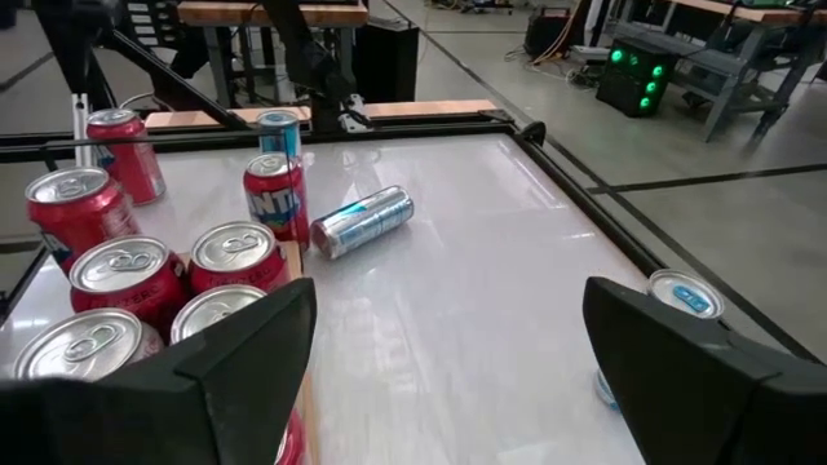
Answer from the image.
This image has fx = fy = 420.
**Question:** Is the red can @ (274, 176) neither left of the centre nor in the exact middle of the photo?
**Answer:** no

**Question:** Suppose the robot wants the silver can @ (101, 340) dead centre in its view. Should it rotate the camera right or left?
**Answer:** left

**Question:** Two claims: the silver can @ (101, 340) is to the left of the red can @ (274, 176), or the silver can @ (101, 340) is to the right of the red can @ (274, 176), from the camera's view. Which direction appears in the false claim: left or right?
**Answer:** right

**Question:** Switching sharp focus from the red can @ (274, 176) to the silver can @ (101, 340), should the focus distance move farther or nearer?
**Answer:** nearer

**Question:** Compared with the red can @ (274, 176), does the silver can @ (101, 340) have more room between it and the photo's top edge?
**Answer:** yes

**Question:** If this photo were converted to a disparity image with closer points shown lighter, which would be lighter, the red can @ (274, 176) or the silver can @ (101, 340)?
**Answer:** the silver can

